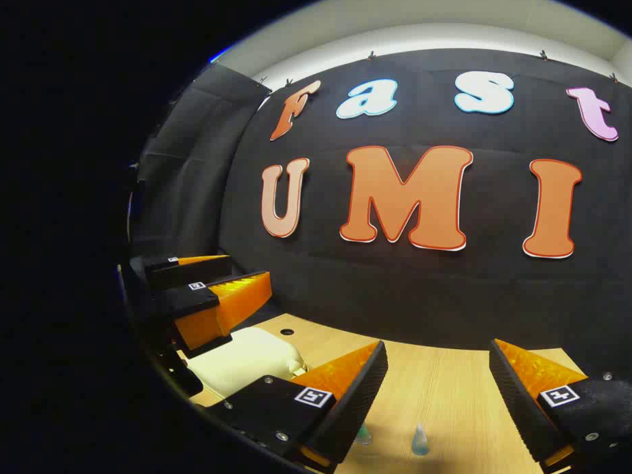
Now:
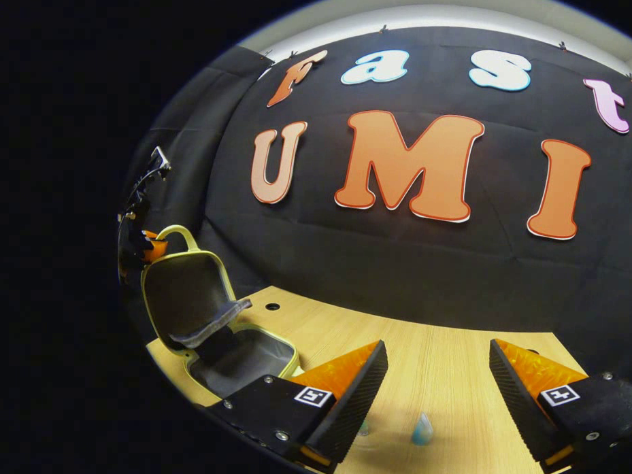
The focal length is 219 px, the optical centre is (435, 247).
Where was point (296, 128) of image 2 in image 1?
[299, 164]
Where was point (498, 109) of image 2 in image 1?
[485, 134]
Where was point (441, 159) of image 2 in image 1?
[434, 191]
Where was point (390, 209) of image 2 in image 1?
[391, 241]
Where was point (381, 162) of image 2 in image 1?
[380, 197]
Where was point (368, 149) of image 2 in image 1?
[366, 185]
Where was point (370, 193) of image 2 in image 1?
[372, 227]
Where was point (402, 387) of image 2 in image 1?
[407, 401]
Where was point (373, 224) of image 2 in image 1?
[377, 255]
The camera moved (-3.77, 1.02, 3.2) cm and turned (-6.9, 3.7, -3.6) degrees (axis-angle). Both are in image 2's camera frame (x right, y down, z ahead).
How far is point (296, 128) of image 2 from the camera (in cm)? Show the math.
Match in image 1: (299, 164)
Lens distortion: too large to triangulate
Depth ~ 49.0 cm
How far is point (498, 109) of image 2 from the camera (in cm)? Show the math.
Match in image 1: (485, 134)
Lens distortion: too large to triangulate
Depth ~ 44.9 cm
